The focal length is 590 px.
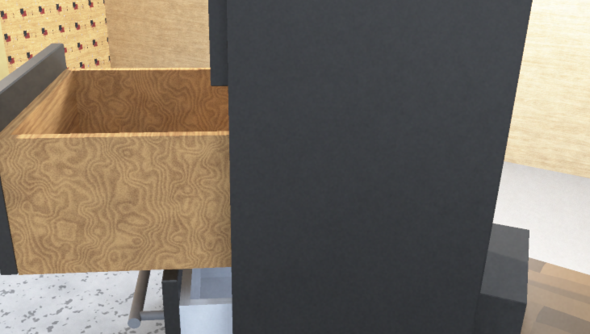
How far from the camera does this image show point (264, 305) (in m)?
0.45

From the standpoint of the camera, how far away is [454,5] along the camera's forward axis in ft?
1.23

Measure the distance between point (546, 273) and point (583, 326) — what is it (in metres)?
0.10

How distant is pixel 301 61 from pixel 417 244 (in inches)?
6.57

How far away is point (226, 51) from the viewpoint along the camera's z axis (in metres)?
0.38

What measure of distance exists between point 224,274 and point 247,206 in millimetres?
284

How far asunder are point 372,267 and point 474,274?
0.08 m

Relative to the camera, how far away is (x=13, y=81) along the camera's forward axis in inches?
16.83

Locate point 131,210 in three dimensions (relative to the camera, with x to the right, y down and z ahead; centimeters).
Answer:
(-11.8, 3.1, 41.6)

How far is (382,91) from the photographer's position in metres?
0.39

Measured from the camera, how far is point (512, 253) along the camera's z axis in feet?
2.09

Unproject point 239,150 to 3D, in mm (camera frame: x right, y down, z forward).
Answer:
(-38, -11, 395)

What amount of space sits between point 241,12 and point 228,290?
37.6 centimetres

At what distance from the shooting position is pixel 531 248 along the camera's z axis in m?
2.57

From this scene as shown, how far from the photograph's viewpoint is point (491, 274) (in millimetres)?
598

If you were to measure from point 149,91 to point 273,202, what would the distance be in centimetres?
23.6

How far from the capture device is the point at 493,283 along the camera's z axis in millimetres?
583

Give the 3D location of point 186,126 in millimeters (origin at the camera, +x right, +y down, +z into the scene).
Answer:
(-112, -42, 601)
